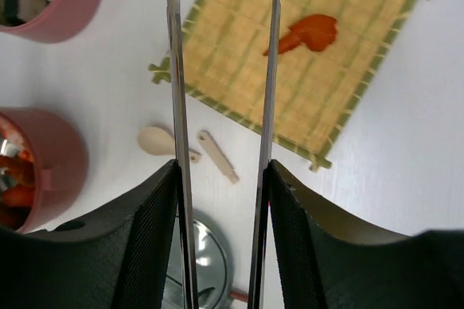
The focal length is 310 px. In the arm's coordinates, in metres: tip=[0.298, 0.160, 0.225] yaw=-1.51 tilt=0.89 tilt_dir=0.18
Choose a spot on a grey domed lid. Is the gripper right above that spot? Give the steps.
Grey domed lid: pixel (210, 265)
Spot straight below the gripper: (251, 139)
Gap right in the picture ≈ -0.046 m
Gap up in the picture ≈ -0.149 m
Picture right, in the arm's axes = (cos(yaw), sin(yaw)) = (cos(-1.51), sin(-1.51)) = (0.061, -0.998)
Picture up, in the arm's axes = (-sin(yaw), cos(yaw)) = (0.998, 0.061)
Move = gap right × picture right + gap up × picture up = -0.046 × (0.061, -0.998) + (-0.149) × (0.998, 0.061) = (-0.152, 0.037) m
New position = tip + move = (0.298, 0.160) + (-0.152, 0.037) = (0.146, 0.197) m
Length of the move = √((-0.152)² + 0.037²) = 0.156 m
Lined up (within 0.02 m)? 0.156 ≥ 0.02, so no
